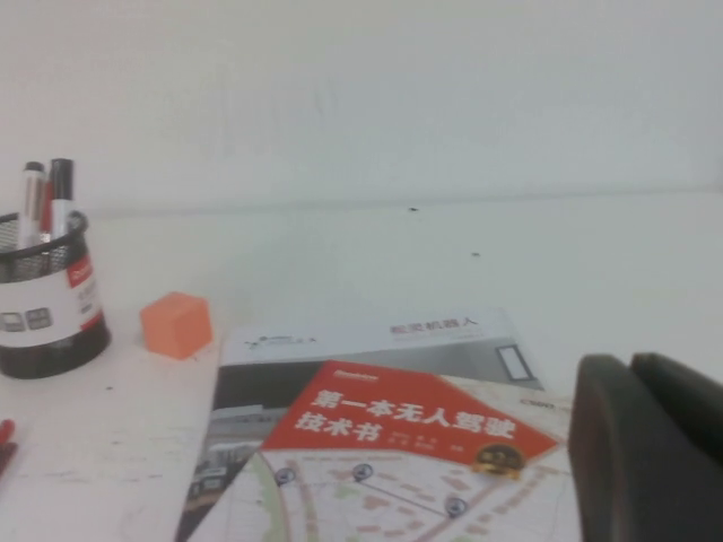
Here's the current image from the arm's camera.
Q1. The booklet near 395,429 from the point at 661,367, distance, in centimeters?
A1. About 28.8 cm, straight-line.

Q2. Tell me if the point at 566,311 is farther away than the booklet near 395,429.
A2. yes

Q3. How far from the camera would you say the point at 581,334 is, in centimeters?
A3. Looks like 50.1 cm.

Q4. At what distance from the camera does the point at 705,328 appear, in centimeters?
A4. It's 49.6 cm away.

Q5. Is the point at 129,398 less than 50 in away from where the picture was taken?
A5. yes

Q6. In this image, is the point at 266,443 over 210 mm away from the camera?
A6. yes

